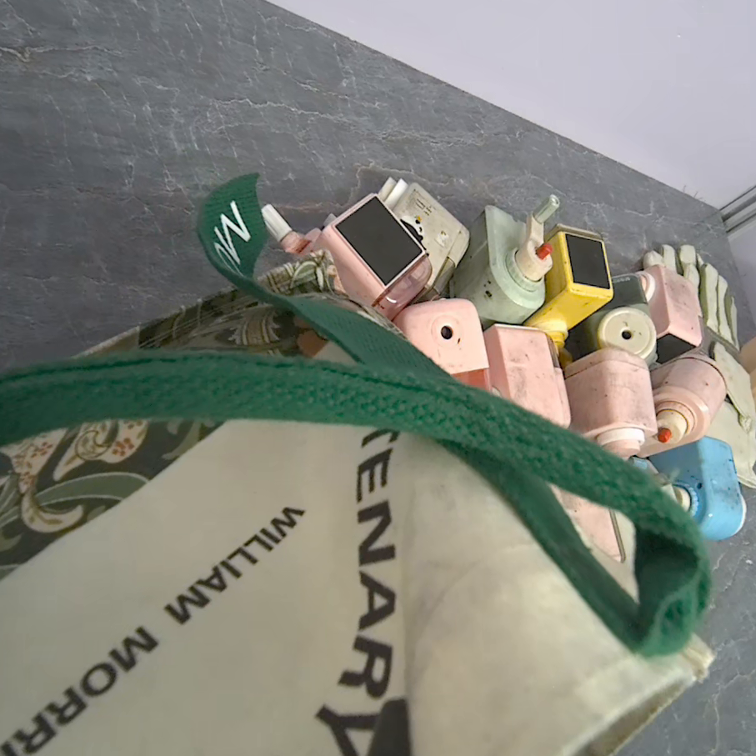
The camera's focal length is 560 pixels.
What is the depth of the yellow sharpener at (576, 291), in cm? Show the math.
Physical size ≈ 5.1 cm
Edge pixels: (545, 284), (609, 300)
Apparent size = sqrt((609 - 545)^2 + (300 - 284)^2) = 66 px
Distance from the camera = focal length * physical size / apparent size = 560 * 5.1 / 66 = 43.3 cm
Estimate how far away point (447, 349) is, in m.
0.33
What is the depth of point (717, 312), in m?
0.69
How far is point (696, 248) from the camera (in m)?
0.76
